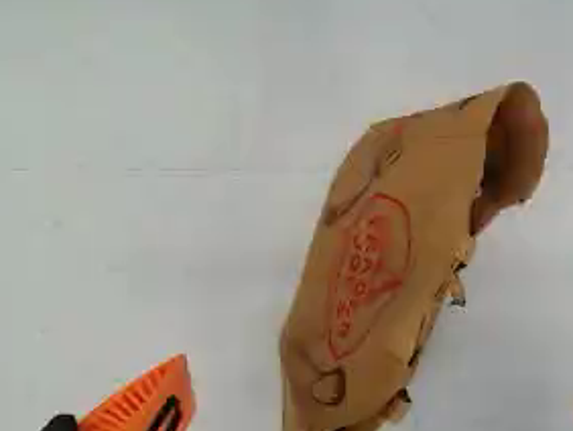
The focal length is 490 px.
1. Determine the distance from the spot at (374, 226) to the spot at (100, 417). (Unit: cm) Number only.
36.6
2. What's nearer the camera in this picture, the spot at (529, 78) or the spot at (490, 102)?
spot at (490, 102)
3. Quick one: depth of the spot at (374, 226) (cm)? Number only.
48.2
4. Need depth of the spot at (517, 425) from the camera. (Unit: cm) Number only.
62.6
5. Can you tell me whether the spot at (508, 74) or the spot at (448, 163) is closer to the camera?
spot at (448, 163)
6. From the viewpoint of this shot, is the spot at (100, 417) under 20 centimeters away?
Yes.
